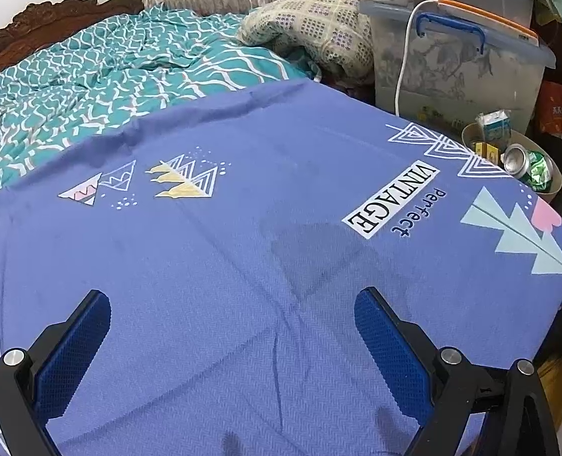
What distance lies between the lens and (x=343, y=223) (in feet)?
1.012

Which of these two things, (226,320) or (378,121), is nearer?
(226,320)

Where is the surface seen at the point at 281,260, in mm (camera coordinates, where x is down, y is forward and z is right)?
(30, 280, 0)

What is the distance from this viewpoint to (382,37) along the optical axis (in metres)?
0.577

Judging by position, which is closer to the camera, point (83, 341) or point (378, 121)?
point (83, 341)

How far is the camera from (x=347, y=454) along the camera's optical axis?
15.8 centimetres

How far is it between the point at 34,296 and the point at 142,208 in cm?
17.4

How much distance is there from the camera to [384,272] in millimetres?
262

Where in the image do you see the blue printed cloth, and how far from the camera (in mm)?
[222, 234], 309 mm

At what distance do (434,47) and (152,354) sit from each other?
0.705 metres

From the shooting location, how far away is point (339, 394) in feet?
0.625

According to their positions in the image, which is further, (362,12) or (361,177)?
(362,12)

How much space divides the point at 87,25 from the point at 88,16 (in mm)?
75

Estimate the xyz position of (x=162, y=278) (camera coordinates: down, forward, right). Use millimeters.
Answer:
(49, 270, -111)

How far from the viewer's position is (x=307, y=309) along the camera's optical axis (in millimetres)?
242

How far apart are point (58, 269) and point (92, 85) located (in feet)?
3.686

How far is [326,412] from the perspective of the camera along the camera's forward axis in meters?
0.182

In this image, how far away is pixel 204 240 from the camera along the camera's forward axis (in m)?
0.305
